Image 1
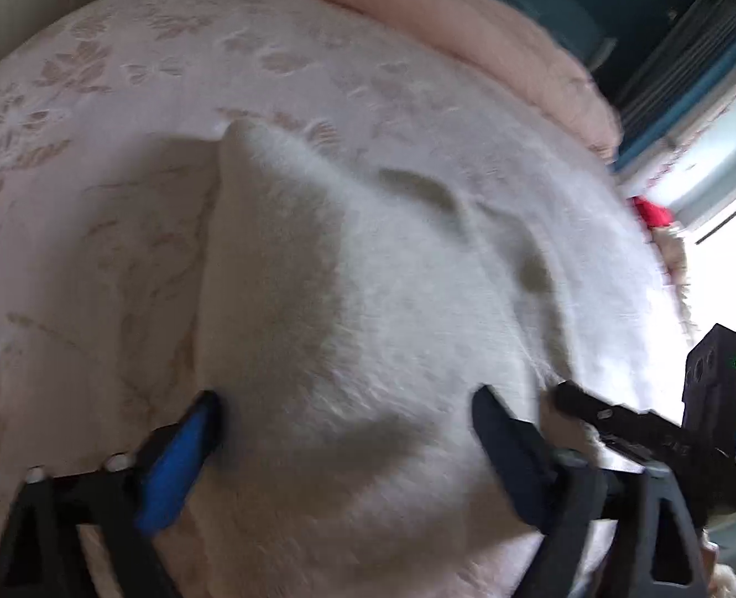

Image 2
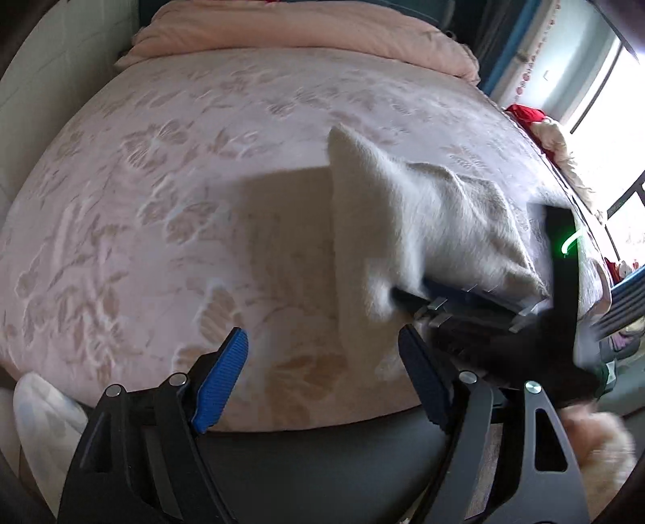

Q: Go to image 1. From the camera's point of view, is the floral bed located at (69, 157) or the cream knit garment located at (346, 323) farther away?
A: The floral bed.
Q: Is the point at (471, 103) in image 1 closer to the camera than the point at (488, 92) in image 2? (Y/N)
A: Y.
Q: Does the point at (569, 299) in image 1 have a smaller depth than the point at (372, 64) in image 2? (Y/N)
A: Y.
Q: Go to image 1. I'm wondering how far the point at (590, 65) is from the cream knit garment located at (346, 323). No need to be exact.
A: About 229 cm.
